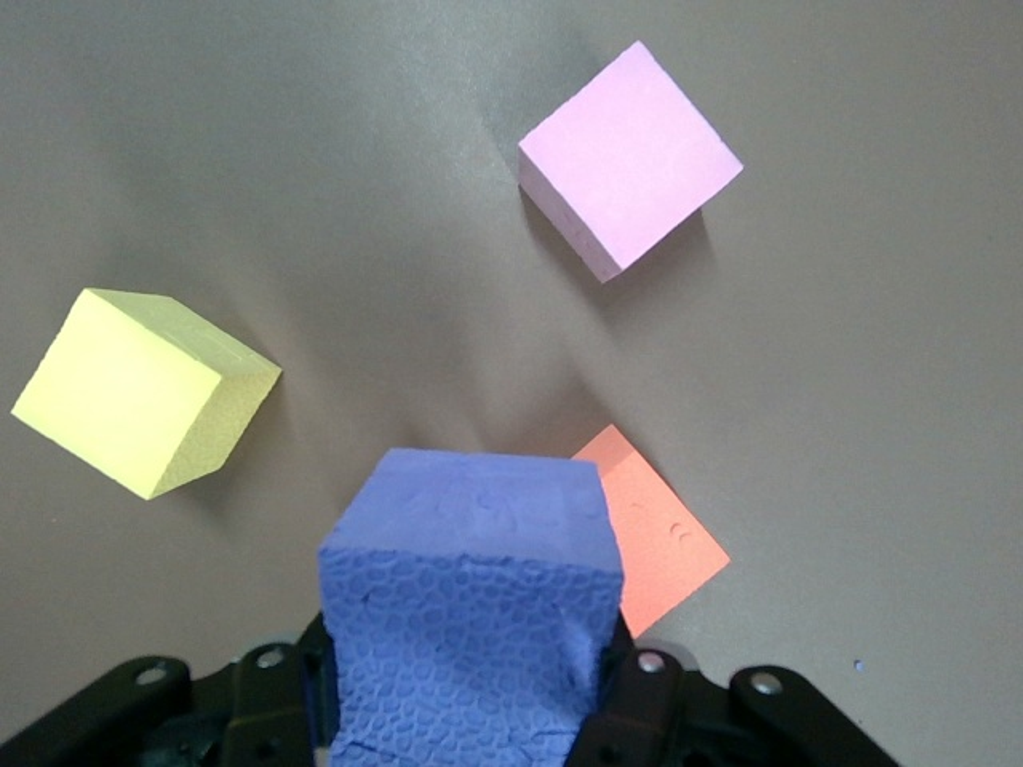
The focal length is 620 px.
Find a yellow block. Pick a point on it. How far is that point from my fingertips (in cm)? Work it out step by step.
Where the fingertips would meet: at (477, 624), depth ≈ 16.4 cm
Yellow block: at (139, 387), depth ≈ 23.8 cm
Forward = object depth − fingertip depth = 23.8 − 16.4 = 7.4 cm
Right of the fingertips ≈ -13.6 cm
Down from the fingertips ≈ -6.3 cm
Total distance = √(forward² + right² + down²) = √(7.4² + (-13.6)² + (-6.3)²) = 16.7 cm
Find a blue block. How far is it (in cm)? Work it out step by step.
Position in the image: (470, 568)
Edge pixels: (323, 608), (617, 608)
Size in the image = 617 − 323 = 294 px
Real size ≈ 5.7 cm
Distance = focal length × real size / size in the image = 620 × 5.7 / 294 = 12.0 cm
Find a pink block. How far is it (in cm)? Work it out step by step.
Position in the image: (627, 160)
Edge pixels: (569, 100), (675, 226)
Size in the image = √((675 − 569)² + (226 − 100)²) = 165 px
Real size ≈ 6.1 cm
Distance = focal length × real size / size in the image = 620 × 6.1 / 165 = 22.9 cm
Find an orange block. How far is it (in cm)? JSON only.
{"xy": [668, 552], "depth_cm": 24.2}
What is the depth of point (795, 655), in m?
0.311
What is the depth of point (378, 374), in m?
0.298
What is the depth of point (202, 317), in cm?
29.5
